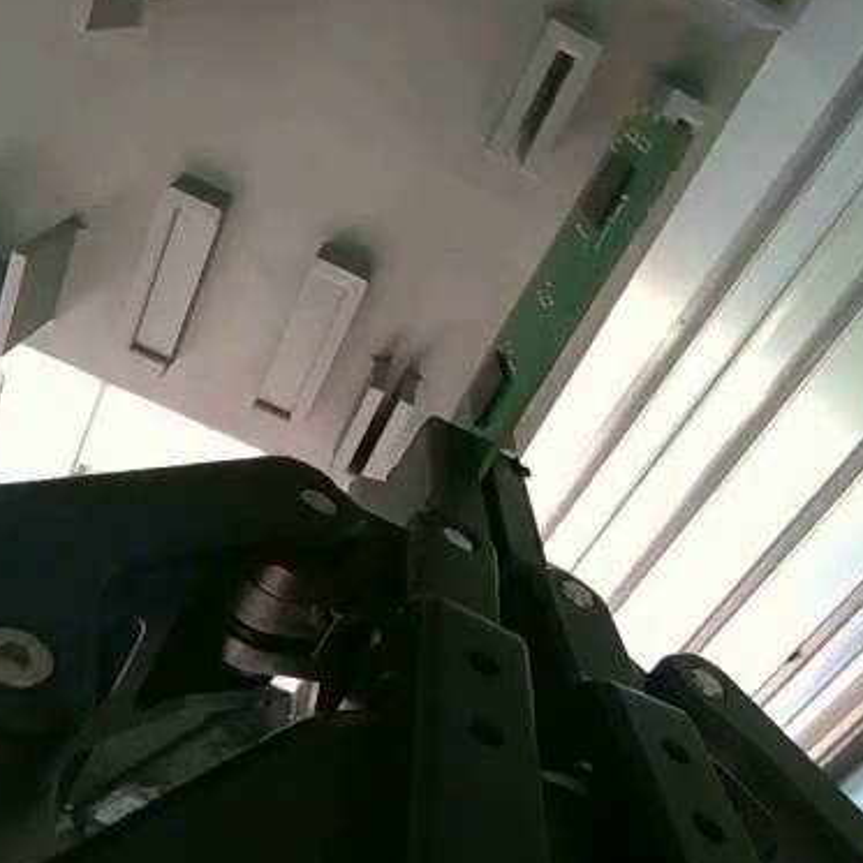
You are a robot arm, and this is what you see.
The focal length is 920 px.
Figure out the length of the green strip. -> 6.2 centimetres
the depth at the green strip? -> 15.7 centimetres
